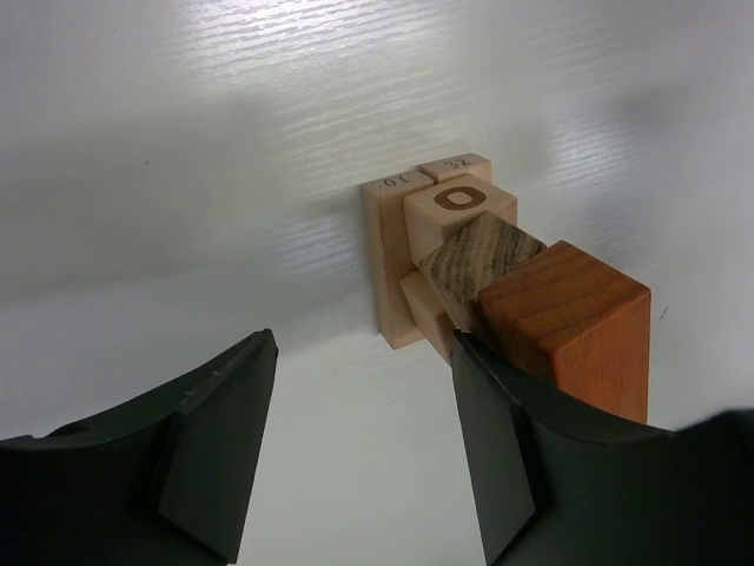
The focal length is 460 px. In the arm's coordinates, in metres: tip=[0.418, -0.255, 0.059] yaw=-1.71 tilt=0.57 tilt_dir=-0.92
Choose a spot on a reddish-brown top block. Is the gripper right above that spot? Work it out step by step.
Reddish-brown top block: pixel (567, 317)
Where the gripper would land: (316, 280)
Gap right in the picture ≈ 0.032 m
Gap up in the picture ≈ 0.028 m (measured parallel to the ground, though from here the point appears below the landing spot)
Picture right, in the arm's axes = (cos(yaw), sin(yaw)) = (cos(-1.71), sin(-1.71)) = (-0.139, -0.990)
Picture up, in the arm's axes = (-sin(yaw), cos(yaw)) = (0.990, -0.139)
Move = gap right × picture right + gap up × picture up = 0.032 × (-0.139, -0.990) + 0.028 × (0.990, -0.139) = (0.023, -0.036) m
Target = tip + move = (0.418, -0.255) + (0.023, -0.036) = (0.441, -0.291) m
Length of the move = √(0.023² + (-0.036)²) = 0.043 m
Lined up (within 0.02 m)? 0.043 ≥ 0.02, so no
